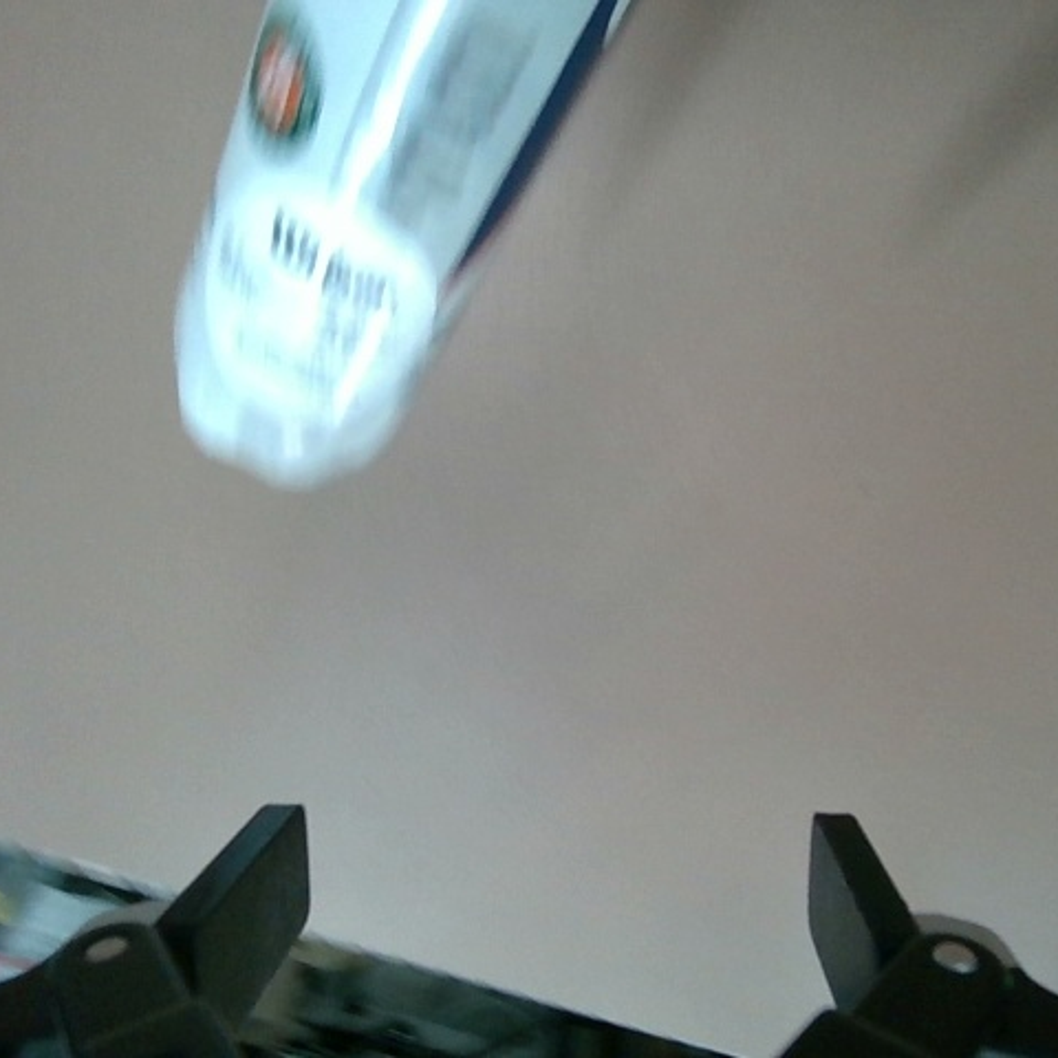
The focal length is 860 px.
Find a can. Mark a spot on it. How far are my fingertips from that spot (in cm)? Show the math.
Where the fingertips would meet: pixel (561, 861), depth ≈ 16.4 cm
Can: pixel (344, 219), depth ≈ 20.6 cm
Forward = object depth - fingertip depth = 20.6 - 16.4 = 4.2 cm
Right of the fingertips ≈ -5.5 cm
Down from the fingertips ≈ -14.0 cm
Distance = √(forward² + right² + down²) = √(4.2² + (-5.5)² + (-14.0)²) = 15.6 cm
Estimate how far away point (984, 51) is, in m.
0.233
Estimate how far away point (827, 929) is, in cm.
13.8
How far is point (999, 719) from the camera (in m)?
0.433
